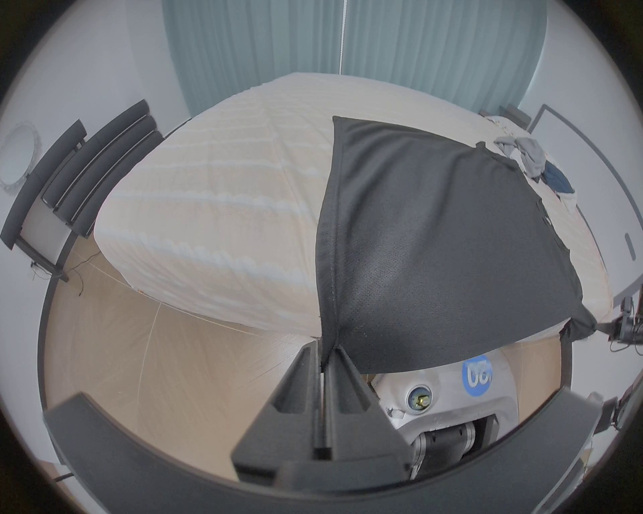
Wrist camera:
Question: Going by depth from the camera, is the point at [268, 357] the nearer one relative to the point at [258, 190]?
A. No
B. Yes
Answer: A.

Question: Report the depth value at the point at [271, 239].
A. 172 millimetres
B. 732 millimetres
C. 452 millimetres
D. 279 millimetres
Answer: A.

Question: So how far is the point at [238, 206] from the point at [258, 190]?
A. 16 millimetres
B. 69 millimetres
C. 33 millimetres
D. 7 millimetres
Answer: C.

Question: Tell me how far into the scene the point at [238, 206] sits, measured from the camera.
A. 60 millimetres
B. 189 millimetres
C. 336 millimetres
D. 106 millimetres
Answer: B.

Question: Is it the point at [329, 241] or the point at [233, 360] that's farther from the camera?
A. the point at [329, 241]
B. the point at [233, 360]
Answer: B.

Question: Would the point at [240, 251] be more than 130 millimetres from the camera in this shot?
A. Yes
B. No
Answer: A.

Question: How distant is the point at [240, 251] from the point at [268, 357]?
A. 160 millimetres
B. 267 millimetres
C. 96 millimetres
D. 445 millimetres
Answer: D.

